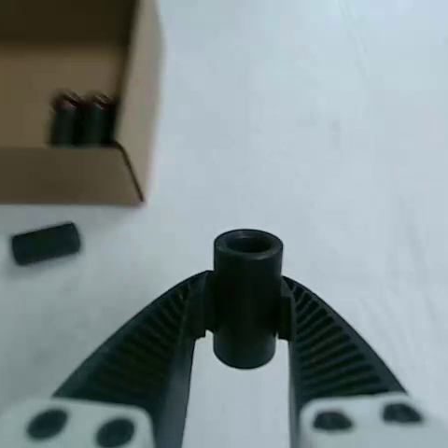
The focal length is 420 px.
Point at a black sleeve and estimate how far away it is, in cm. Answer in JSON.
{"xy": [246, 279], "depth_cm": 12.1}
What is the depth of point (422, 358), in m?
0.213
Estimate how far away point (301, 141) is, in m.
0.286
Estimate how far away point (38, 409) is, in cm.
7.4
